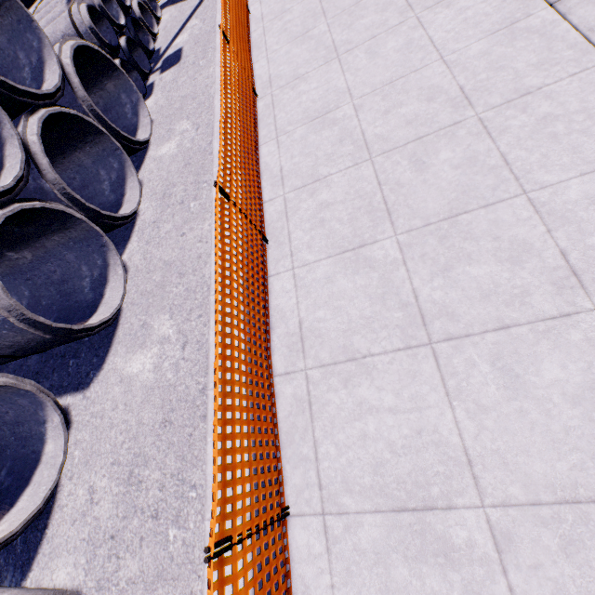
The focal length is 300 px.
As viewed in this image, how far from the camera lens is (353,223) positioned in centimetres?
358

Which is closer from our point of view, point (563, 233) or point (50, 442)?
point (563, 233)

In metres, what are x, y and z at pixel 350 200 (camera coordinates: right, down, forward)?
(0.67, -1.22, 3.73)

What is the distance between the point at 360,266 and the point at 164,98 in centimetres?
737

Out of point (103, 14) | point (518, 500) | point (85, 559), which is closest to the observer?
point (518, 500)

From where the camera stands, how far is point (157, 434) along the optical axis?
3727 mm

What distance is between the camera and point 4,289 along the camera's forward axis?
3.49 m

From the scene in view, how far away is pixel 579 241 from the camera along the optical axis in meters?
2.58

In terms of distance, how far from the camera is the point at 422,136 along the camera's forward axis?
3.67 m

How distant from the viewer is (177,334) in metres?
4.24

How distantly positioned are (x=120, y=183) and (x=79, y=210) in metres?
1.71

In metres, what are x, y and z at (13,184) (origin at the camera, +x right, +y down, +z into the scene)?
(-3.71, -1.48, 3.89)

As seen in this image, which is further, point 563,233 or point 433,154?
point 433,154

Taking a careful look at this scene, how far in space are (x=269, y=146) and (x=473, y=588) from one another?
5.48m

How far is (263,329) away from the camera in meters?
3.52

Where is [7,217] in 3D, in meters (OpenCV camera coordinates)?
(-3.91, -1.09, 4.02)

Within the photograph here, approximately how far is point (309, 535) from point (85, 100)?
7478 millimetres

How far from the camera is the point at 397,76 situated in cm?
424

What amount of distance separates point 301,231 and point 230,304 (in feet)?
5.29

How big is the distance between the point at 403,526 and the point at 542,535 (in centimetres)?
90

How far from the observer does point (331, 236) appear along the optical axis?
364 centimetres

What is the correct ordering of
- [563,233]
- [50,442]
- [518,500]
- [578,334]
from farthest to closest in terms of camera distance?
[50,442] → [563,233] → [578,334] → [518,500]

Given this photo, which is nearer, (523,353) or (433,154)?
(523,353)
